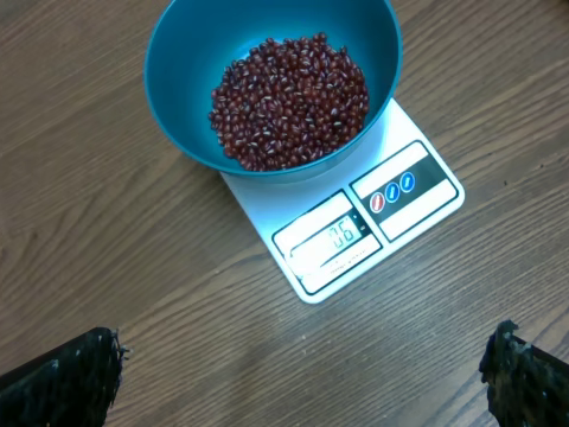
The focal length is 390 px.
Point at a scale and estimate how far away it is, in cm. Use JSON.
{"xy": [333, 220], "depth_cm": 29.9}
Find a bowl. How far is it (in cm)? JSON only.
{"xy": [209, 30], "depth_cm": 29.4}
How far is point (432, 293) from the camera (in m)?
0.29
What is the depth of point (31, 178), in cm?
36.1
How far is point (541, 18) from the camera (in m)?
0.35
